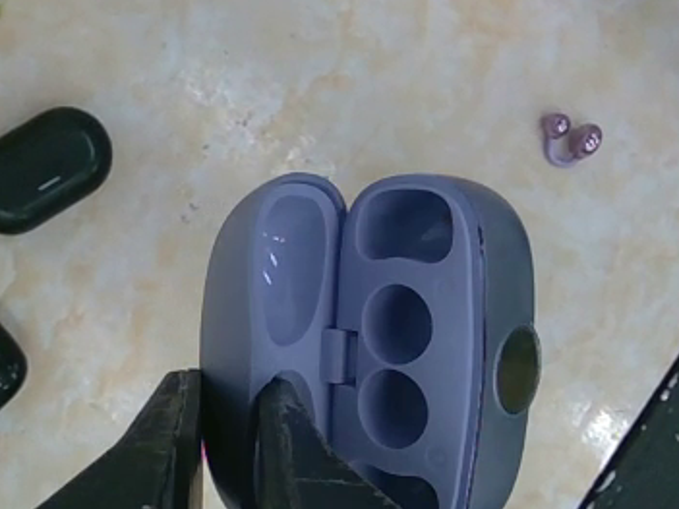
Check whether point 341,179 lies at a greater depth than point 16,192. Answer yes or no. yes
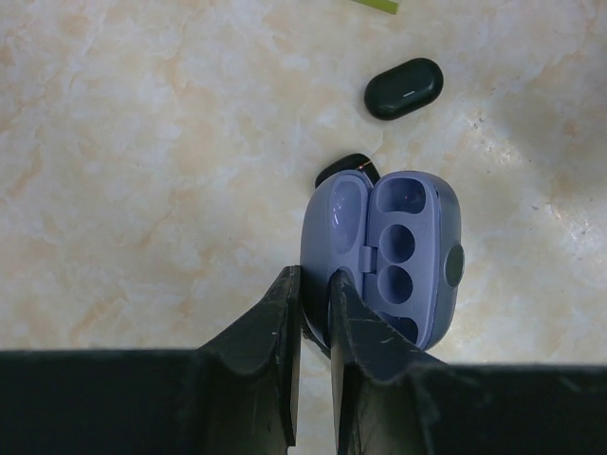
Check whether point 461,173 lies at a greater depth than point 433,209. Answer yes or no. yes
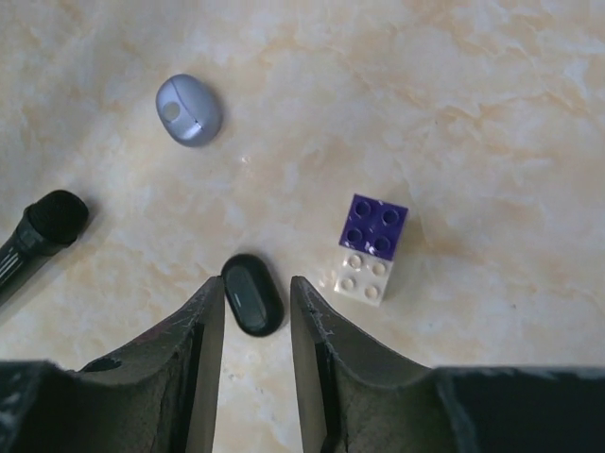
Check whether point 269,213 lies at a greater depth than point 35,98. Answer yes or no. no
